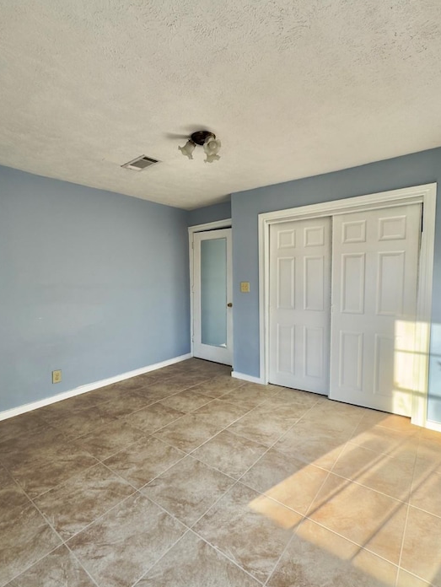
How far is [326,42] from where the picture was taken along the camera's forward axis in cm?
138

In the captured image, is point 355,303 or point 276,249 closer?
point 355,303

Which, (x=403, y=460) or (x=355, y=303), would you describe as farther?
(x=355, y=303)

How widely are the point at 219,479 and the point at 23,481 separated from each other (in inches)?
53.8

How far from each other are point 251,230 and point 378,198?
1.43 m

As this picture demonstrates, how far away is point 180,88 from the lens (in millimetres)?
1692

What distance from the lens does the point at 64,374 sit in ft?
10.9

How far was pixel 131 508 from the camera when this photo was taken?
1690 millimetres

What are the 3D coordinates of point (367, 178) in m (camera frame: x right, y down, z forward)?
(1.45, -1.13, 2.85)

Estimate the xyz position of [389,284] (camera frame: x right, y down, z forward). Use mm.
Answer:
(1665, -84, 2822)

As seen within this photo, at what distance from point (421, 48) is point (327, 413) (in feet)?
9.27

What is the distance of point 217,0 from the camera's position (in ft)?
3.83

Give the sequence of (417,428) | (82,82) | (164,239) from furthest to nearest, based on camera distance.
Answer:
1. (164,239)
2. (417,428)
3. (82,82)

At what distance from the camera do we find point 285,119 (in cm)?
204

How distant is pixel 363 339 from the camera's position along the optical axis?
2973mm

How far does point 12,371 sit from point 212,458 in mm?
2263

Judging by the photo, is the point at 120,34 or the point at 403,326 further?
the point at 403,326

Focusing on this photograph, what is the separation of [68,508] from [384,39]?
3049mm

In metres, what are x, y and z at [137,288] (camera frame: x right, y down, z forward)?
(-1.20, -0.06, 4.13)

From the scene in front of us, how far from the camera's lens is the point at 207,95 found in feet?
5.77

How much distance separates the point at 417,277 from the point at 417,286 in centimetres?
9

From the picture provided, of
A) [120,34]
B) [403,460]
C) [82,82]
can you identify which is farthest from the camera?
[403,460]

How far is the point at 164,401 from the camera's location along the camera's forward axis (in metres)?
3.23
